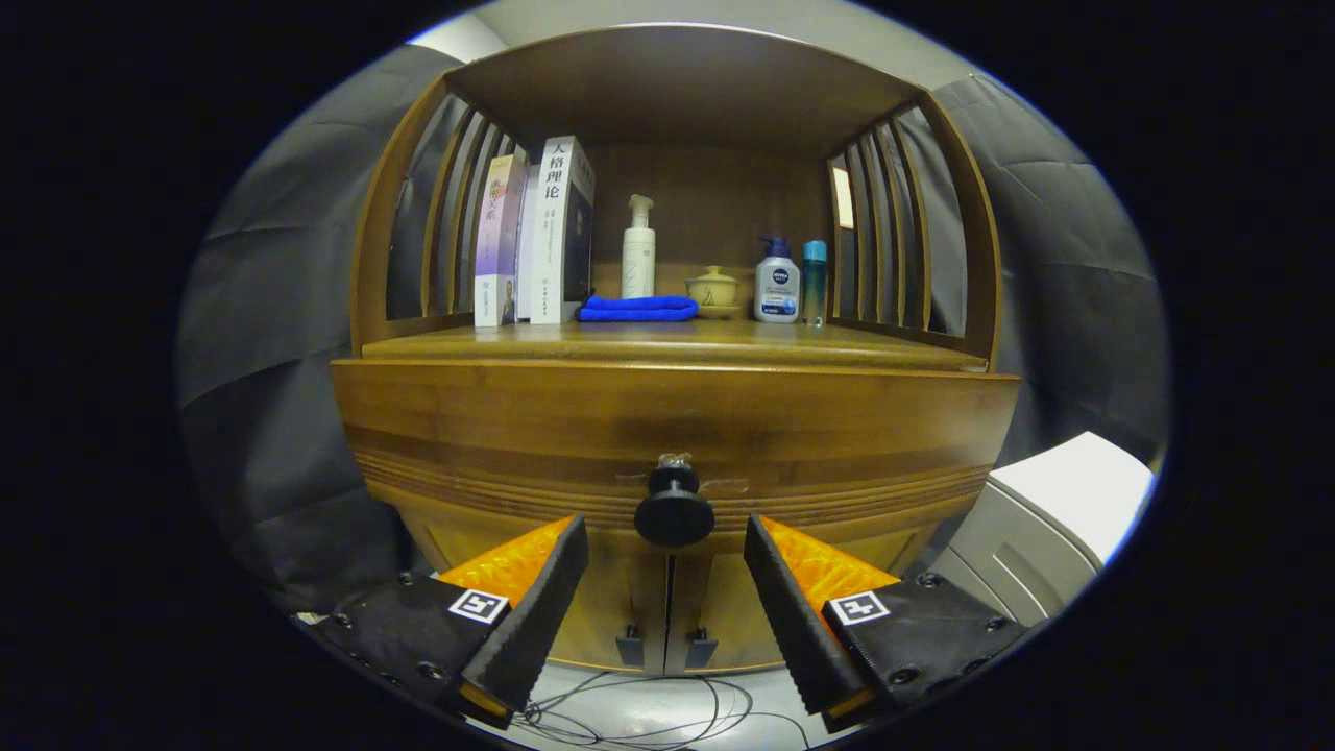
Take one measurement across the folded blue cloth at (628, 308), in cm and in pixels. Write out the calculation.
True size ~ 13.6 cm
Endpoints: (580, 308), (698, 308)
Size in the image = 698 - 580 = 118 px
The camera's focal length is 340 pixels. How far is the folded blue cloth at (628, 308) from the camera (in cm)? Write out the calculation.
Distance from the camera = focal length * true size / size in the image = 340 * 13.6 / 118 = 39.2 cm
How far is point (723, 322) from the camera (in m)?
0.406
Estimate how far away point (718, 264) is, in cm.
52.1
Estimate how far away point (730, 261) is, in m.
0.520
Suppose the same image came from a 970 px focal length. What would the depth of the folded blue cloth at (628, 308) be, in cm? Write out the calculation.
Distance from the camera = focal length * true size / size in the image = 970 * 13.6 / 118 = 111.8 cm
